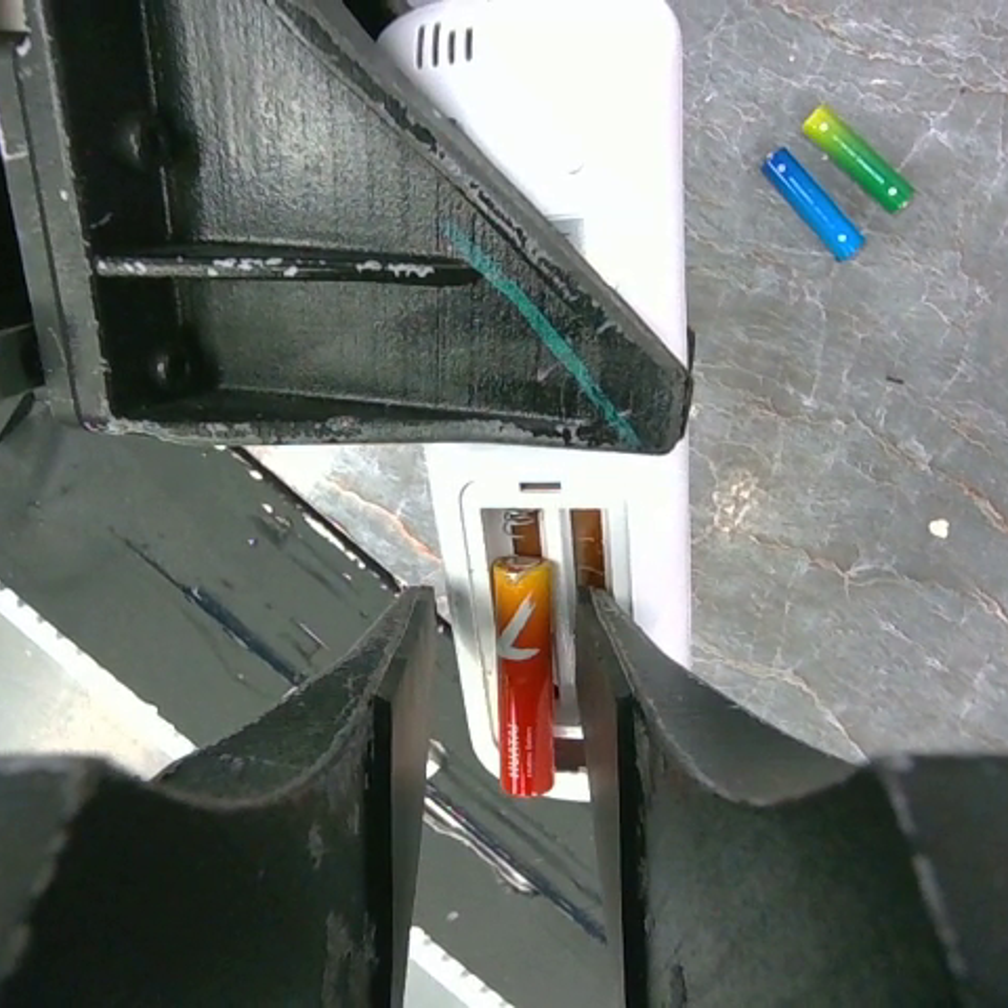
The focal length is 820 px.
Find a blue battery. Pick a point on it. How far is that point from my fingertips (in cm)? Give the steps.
Where the fingertips would meet: at (502, 606), depth ≈ 14.9 cm
Blue battery: at (809, 200), depth ≈ 27.1 cm
Forward = object depth - fingertip depth = 27.1 - 14.9 = 12.2 cm
Right of the fingertips ≈ 10.0 cm
Down from the fingertips ≈ -11.9 cm
Distance = sqrt(forward^2 + right^2 + down^2) = sqrt(12.2^2 + 10.0^2 + (-11.9)^2) = 19.8 cm
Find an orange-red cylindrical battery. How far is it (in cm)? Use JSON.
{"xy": [521, 578], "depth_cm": 13.8}
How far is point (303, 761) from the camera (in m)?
0.07
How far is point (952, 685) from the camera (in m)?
0.30
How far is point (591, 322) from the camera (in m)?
0.11
